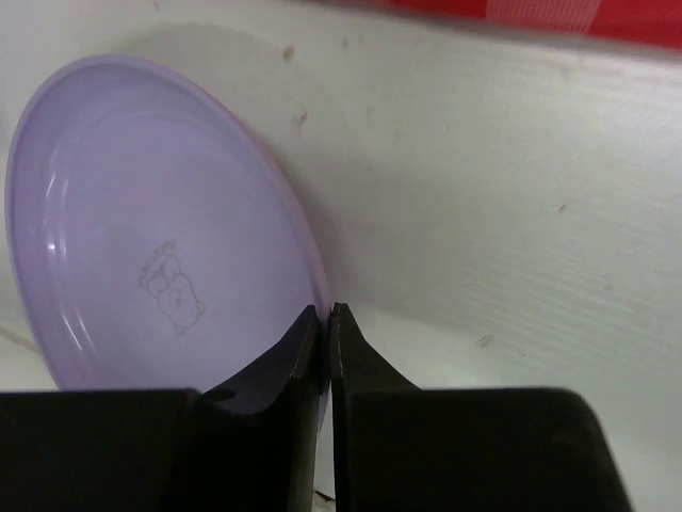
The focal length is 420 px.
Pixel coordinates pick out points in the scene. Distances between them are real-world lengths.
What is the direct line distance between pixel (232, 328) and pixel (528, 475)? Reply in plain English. Taking depth into account, pixel (232, 328) and pixel (528, 475) are 180 millimetres apart.
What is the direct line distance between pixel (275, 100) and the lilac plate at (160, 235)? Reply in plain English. Taking depth into account, pixel (275, 100) and the lilac plate at (160, 235) are 83 millimetres apart.
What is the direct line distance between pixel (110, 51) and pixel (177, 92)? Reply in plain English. Taking depth into account, pixel (110, 51) and pixel (177, 92) are 67 millimetres apart.
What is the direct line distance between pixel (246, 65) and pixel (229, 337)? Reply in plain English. Taking depth into account, pixel (246, 65) and pixel (229, 337) are 122 millimetres apart.
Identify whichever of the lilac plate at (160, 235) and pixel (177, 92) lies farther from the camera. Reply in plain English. Of the pair the lilac plate at (160, 235) and pixel (177, 92), the one farther out is the lilac plate at (160, 235).
